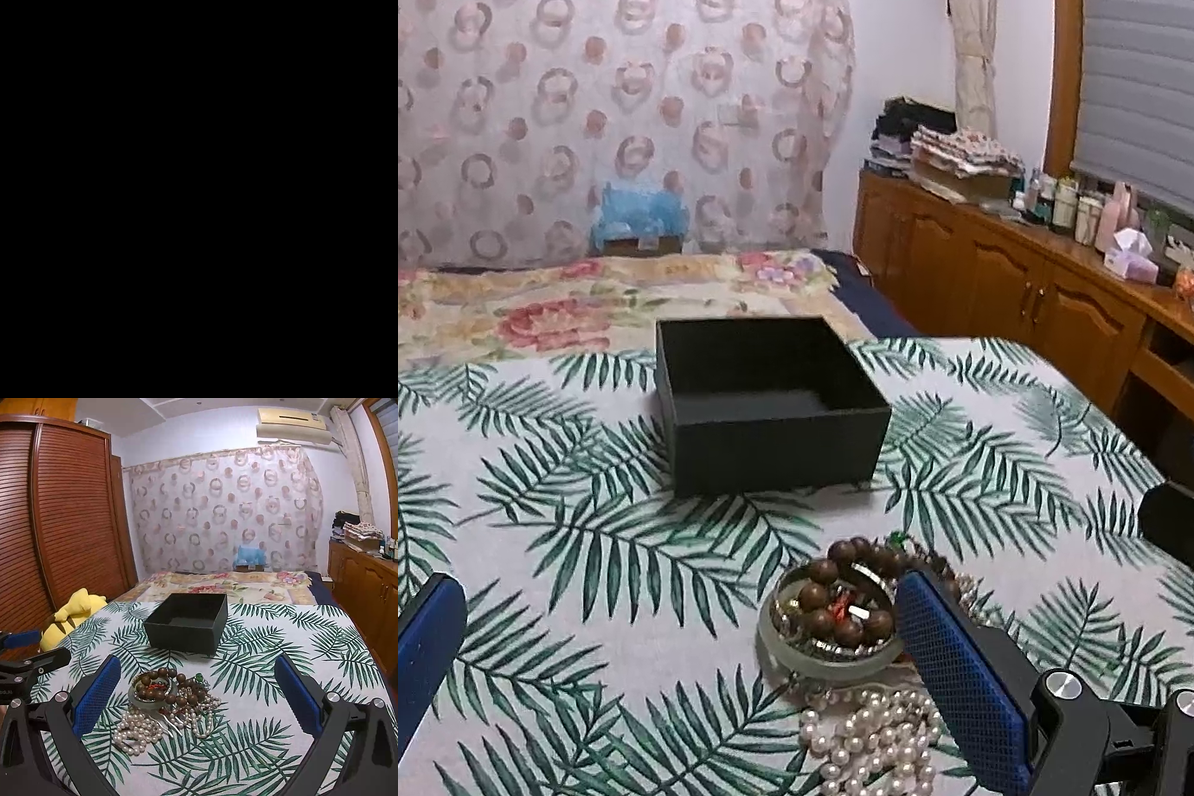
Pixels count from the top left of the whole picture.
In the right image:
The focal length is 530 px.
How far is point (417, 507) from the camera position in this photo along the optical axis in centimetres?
25.5

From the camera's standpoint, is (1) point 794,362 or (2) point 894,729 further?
(1) point 794,362

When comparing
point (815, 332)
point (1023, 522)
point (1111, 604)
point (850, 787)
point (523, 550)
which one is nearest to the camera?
point (850, 787)

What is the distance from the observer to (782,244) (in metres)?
2.240

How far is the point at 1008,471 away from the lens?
374 mm

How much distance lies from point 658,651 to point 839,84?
2.335 meters

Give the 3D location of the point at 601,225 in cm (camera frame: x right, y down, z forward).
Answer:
(-75.2, -70.6, 195.8)

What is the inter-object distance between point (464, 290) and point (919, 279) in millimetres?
1594

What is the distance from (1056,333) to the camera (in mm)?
1405

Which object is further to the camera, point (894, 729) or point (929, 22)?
point (929, 22)

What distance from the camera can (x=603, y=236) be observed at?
6.325 ft

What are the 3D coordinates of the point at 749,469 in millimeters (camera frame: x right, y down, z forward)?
(-26, 41, 305)

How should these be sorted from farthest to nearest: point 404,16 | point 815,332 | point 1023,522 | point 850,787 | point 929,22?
point 929,22 → point 404,16 → point 815,332 → point 1023,522 → point 850,787

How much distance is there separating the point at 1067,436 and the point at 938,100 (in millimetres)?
2257

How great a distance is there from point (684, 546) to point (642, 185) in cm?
203.2

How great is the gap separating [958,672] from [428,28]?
231.8cm

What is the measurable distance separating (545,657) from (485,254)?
211.8 centimetres

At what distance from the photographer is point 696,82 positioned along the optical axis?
1.842 m

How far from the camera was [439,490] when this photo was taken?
0.270 metres

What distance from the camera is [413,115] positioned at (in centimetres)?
143.6

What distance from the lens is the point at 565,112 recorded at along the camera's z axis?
5.611 ft

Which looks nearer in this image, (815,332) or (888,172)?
(815,332)

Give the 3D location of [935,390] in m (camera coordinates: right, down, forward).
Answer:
(0.122, -0.007, 0.455)
